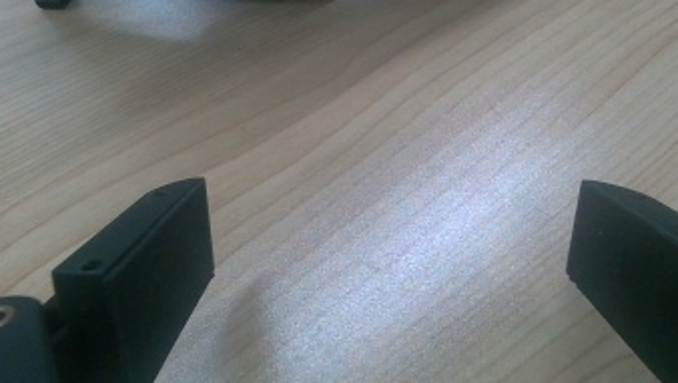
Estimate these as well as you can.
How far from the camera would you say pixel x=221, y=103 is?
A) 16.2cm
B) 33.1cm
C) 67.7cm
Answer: A
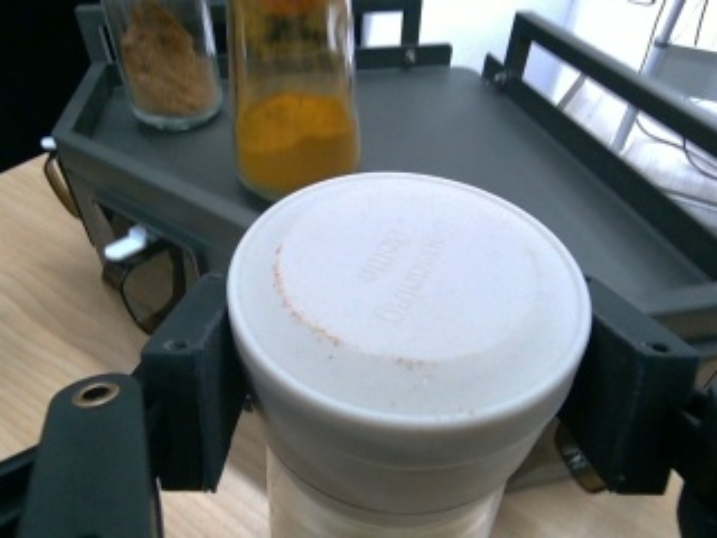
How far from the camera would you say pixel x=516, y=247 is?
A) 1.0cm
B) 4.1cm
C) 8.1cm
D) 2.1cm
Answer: C
